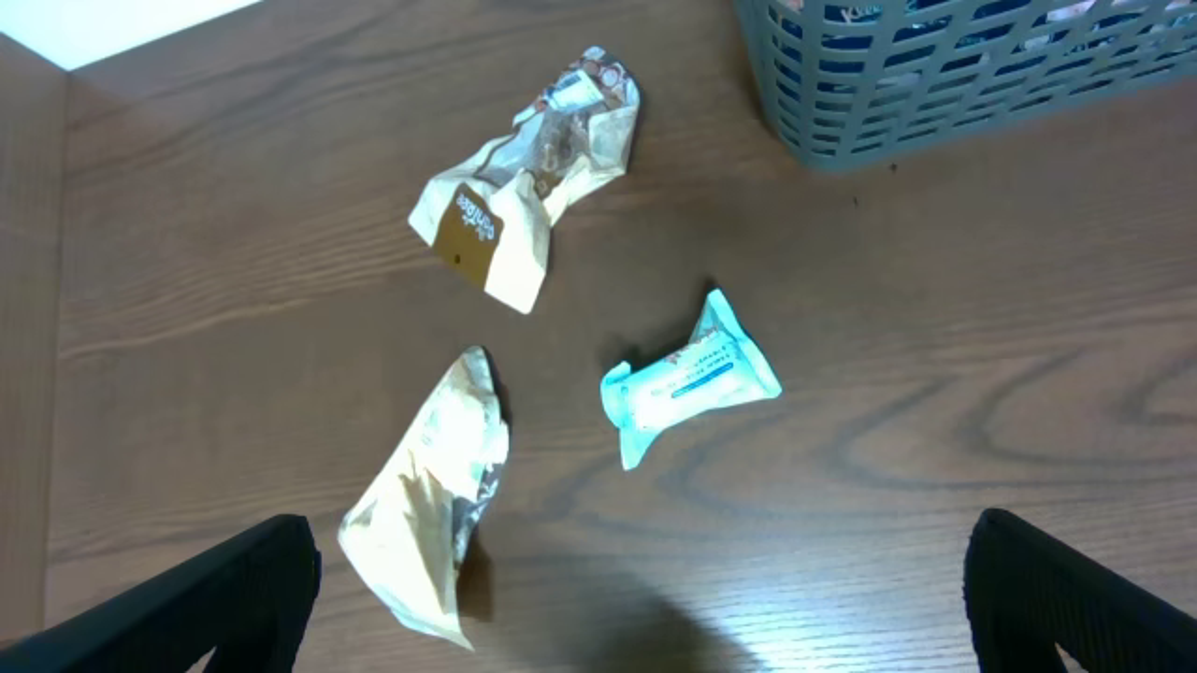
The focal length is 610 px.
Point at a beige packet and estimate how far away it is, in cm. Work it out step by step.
Pixel: (408, 524)
Edges: (400, 620), (444, 374)
Apparent span = √((444 - 400)² + (620 - 374)²) = 250 px
Physical span ≈ 17.9 cm
Depth = focal length × physical span / apparent span = 610 × 17.9 / 250 = 43.7 cm
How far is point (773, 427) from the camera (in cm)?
43.9
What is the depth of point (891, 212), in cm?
45.1
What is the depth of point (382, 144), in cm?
56.5
